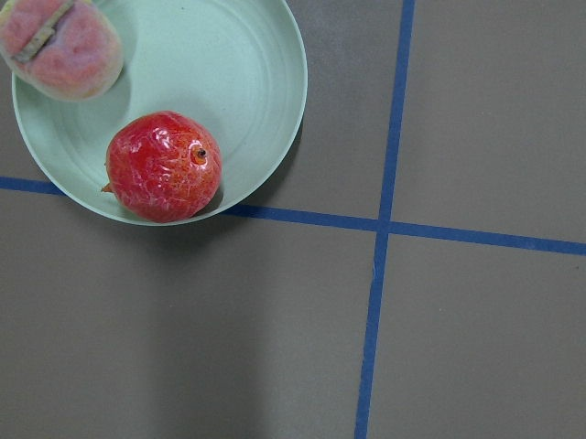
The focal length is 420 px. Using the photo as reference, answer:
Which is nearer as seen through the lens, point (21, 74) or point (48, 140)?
point (21, 74)

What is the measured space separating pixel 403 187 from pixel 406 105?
70mm

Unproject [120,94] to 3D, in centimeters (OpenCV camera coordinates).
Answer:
(-14.5, -10.4, 35.4)

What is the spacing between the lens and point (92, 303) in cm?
35.3

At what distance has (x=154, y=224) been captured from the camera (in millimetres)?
320

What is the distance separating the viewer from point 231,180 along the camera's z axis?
0.344 m

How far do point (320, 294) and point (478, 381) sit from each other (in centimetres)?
15.2

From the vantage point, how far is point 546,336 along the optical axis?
356 mm

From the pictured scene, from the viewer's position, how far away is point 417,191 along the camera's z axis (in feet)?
1.178

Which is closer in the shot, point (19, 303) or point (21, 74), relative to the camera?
point (21, 74)

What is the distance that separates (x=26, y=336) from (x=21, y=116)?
0.180 meters

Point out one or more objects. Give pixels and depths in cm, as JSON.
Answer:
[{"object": "red fruit", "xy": [163, 166], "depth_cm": 28.1}]

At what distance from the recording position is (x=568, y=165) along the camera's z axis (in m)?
0.361

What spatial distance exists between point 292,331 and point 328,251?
0.242 ft

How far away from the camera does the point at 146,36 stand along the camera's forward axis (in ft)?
1.166

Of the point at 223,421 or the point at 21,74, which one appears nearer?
the point at 21,74

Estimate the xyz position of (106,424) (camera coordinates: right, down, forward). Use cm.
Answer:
(-15.5, 17.2, 35.0)

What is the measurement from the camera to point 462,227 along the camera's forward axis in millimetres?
358
